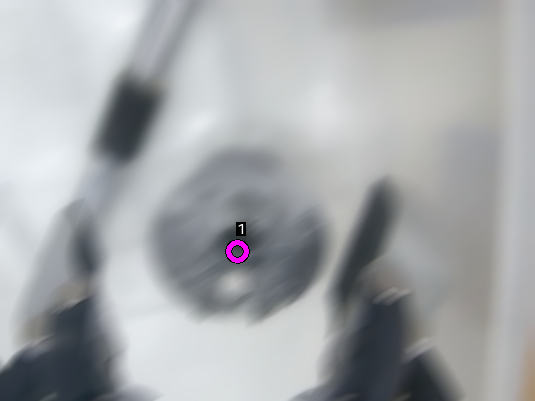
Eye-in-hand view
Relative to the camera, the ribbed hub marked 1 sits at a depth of 109 millimetres.
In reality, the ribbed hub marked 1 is 57 millimetres wide.
